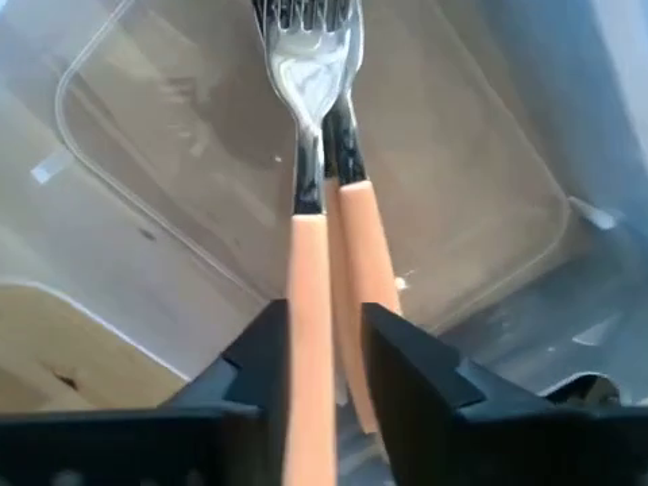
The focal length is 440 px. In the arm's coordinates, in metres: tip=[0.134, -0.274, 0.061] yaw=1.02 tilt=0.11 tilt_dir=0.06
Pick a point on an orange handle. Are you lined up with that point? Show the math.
Orange handle: pixel (311, 389)
Going straight down, the gripper lands at: (336, 317)
Error right in the picture ≈ -0.007 m
Error up in the picture ≈ -0.016 m
Picture right, in the arm's axes = (cos(yaw), sin(yaw)) = (cos(1.02), sin(1.02)) = (0.523, 0.852)
Picture up, in the arm's axes = (-sin(yaw), cos(yaw)) = (-0.852, 0.523)
Move = error right × picture right + error up × picture up = -0.007 × (0.523, 0.852) + (-0.016) × (-0.852, 0.523) = (0.010, -0.014) m
New position = tip + move = (0.134, -0.274) + (0.010, -0.014) = (0.144, -0.288) m
Length of the move = √(0.010² + (-0.014)²) = 0.017 m
Lined up (within 0.02 m)? 0.017 < 0.02, so yes
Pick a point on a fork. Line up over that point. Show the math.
Fork: pixel (305, 29)
Going straight down, the gripper lands at: (336, 317)
Error right in the picture ≈ -0.005 m
Error up in the picture ≈ 0.065 m
Picture right, in the arm's axes = (cos(yaw), sin(yaw)) = (cos(1.02), sin(1.02)) = (0.523, 0.852)
Picture up, in the arm's axes = (-sin(yaw), cos(yaw)) = (-0.852, 0.523)
Move = error right × picture right + error up × picture up = -0.005 × (0.523, 0.852) + 0.065 × (-0.852, 0.523) = (-0.058, 0.030) m
New position = tip + move = (0.134, -0.274) + (-0.058, 0.030) = (0.076, -0.244) m
Length of the move = √((-0.058)² + 0.030²) = 0.065 m
Already lined up (within 0.02 m)? 0.065 ≥ 0.02, so no
